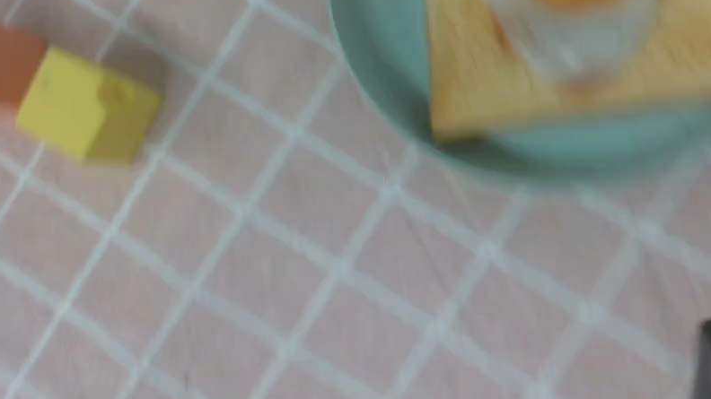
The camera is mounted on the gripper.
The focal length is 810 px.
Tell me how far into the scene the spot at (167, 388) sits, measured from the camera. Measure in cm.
36cm
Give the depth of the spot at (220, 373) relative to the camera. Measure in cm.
35cm
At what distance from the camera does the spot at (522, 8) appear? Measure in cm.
30cm
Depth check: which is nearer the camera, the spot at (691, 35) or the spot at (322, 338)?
The spot at (691, 35)
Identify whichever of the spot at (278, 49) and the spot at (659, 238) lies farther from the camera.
The spot at (278, 49)
